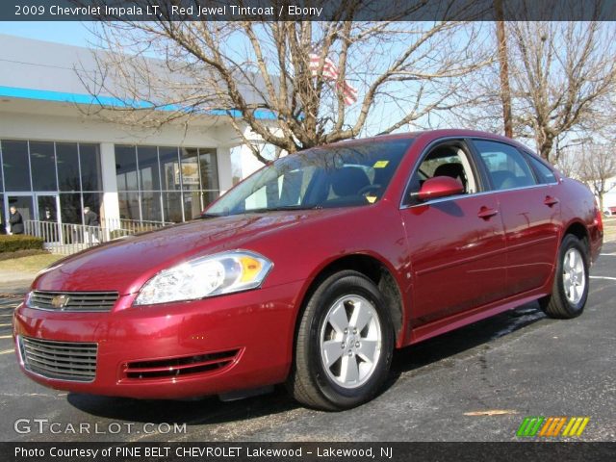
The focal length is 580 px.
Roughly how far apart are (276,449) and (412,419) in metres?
0.77

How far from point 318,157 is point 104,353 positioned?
93.0 inches

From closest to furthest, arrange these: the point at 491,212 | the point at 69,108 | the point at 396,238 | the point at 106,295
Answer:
the point at 106,295 → the point at 396,238 → the point at 491,212 → the point at 69,108

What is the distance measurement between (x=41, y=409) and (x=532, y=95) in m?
19.7

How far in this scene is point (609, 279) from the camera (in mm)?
7828

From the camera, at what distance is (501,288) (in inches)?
171

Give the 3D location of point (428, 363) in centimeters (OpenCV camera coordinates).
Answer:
(86, 94, 412)

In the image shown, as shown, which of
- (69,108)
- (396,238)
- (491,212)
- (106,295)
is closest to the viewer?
(106,295)

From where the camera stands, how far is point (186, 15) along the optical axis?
908 centimetres

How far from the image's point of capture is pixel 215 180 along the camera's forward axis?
29.9 metres

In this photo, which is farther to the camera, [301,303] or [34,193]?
[34,193]

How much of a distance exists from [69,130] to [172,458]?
2336 cm

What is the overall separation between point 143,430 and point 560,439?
2.14 meters

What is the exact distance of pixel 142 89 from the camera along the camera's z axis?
11.5m

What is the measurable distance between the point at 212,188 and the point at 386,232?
88.9 feet

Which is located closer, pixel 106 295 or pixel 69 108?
pixel 106 295

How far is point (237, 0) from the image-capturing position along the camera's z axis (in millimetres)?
9414

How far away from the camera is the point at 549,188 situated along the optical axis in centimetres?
510

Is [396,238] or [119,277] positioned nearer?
[119,277]

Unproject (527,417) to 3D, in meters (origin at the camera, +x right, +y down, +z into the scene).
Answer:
(1.15, 0.97, 3.03)

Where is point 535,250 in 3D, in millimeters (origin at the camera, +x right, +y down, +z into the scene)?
(1843, 160, 4691)

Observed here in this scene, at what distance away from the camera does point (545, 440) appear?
9.06 feet

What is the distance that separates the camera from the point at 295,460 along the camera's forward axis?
2645 millimetres
